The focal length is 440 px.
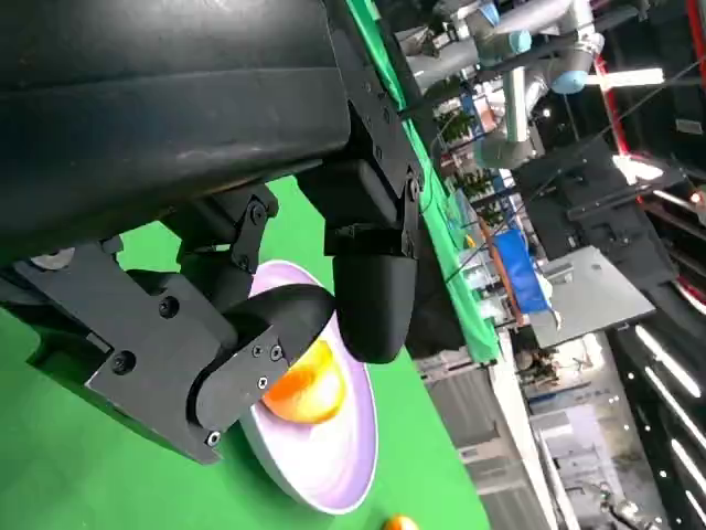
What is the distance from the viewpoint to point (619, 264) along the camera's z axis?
7.216 ft

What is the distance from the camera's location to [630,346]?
4.708 metres

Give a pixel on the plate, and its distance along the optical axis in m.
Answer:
(321, 469), 0.336 m

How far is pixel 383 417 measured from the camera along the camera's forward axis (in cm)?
50.7

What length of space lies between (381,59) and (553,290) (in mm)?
1094

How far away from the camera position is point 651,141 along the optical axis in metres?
5.317

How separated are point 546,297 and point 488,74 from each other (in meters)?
0.597

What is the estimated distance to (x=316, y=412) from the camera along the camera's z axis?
0.301 metres

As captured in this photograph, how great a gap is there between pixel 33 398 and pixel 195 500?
0.100 m

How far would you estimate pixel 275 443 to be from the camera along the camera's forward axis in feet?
0.976

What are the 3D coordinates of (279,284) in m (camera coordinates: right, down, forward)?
(-0.067, 0.015, 0.371)

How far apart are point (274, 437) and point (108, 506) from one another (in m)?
0.123

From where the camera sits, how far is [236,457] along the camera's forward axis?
10.54 inches

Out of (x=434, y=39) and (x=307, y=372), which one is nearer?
(x=307, y=372)

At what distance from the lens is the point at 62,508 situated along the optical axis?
171 millimetres

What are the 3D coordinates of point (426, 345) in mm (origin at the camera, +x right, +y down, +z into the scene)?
(179, 209, 1160)

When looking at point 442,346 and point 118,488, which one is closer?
point 118,488
